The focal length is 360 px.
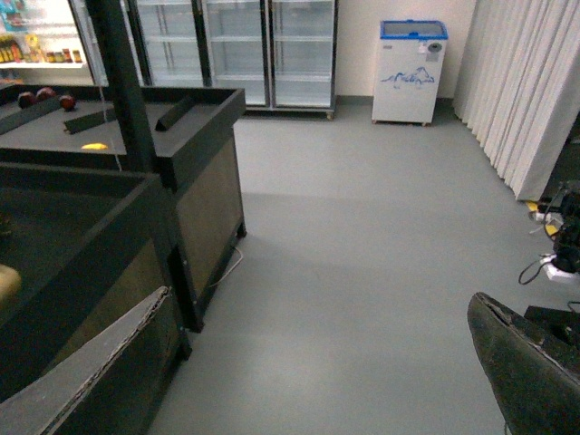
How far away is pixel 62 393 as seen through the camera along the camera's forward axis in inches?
2.46

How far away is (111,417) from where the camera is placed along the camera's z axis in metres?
0.07

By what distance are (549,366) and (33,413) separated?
95 mm

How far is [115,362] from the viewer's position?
2.84 inches

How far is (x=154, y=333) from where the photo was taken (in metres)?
0.09

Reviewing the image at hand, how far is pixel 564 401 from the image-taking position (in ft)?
0.23

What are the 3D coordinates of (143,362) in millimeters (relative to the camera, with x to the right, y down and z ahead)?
(-34, 33, 83)

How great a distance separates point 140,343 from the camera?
0.08 m

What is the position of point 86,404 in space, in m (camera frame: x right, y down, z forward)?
(-0.037, 0.033, 0.064)

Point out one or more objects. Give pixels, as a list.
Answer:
- red apples [66,101]

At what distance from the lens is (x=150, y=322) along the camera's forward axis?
8.4 centimetres

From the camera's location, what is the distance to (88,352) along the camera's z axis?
0.07m
